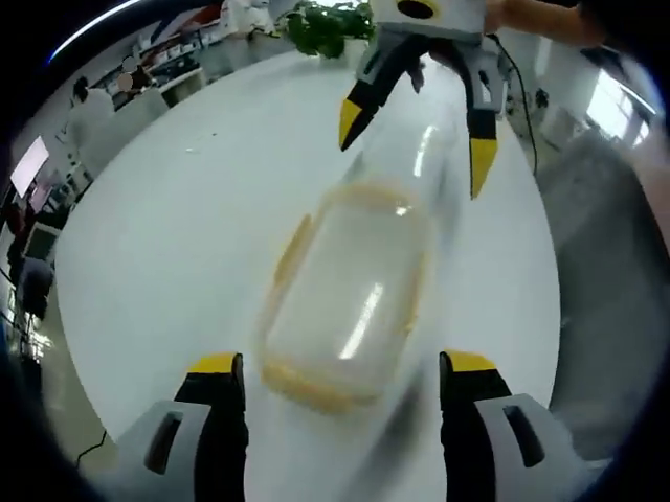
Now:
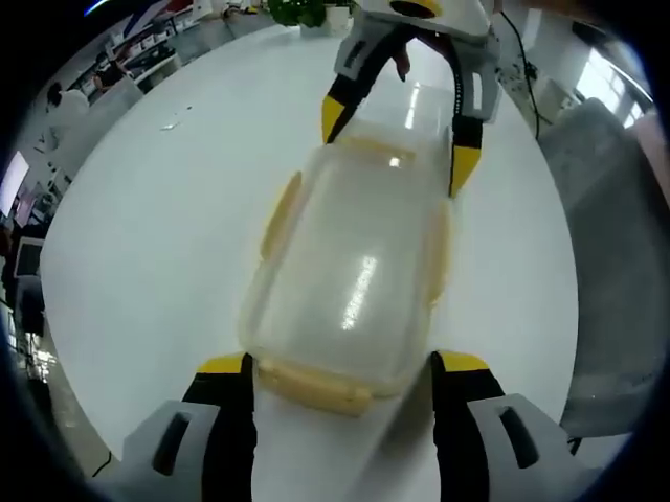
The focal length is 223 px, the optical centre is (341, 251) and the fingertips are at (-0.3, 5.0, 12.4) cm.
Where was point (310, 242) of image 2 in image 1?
[315, 272]
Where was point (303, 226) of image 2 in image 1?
[311, 256]
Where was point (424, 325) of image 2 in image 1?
[399, 346]
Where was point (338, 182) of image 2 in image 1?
[341, 223]
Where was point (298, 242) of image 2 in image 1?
[305, 271]
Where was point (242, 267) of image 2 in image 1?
[254, 284]
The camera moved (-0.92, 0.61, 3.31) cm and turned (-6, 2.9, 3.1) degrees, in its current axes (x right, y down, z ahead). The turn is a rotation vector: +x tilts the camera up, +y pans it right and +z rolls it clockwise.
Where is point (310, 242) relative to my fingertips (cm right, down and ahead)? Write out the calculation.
Match in image 1: (315, 272)
Lens distortion: small
With the camera's turn undone = (315, 272) rotated by (6, -2.9, -3.1) degrees = (304, 250)
Parallax in y = 250 − 242 = 8 px, too small to triangulate
Depth by eye ≈ 15.3 cm
Right of the camera = (x − centre x) × depth ÷ focal length = (310 − 341) × 15.3 ÷ 223 = -2.1 cm
Down from the camera = (y − centre y) × depth ÷ focal length = (242 − 251) × 15.3 ÷ 223 = -0.6 cm
Offset = (right, down, depth) − fingertips = (-2.1, -0.6, 15.3) − (-0.3, 5.0, 12.4) = (-1.8, -5.6, 2.9) cm
Between the fingers? no
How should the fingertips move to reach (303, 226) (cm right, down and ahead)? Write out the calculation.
Match in image 1: (311, 256)
Lens distortion: small
With the camera's turn undone = (311, 256) rotated by (6, -2.9, -3.1) degrees = (299, 235)
Parallax in y = 235 − 226 = 9 px, too small to triangulate
Depth by eye ≈ 15.9 cm
Right of the camera = (x − centre x) × depth ÷ focal length = (303 − 341) × 15.9 ÷ 223 = -2.7 cm
Down from the camera = (y − centre y) × depth ÷ focal length = (226 − 251) × 15.9 ÷ 223 = -1.8 cm
Offset = (right, down, depth) − fingertips = (-2.7, -1.8, 15.9) − (-0.3, 5.0, 12.4) = (-2.4, -6.8, 3.5) cm
Between the fingers? no
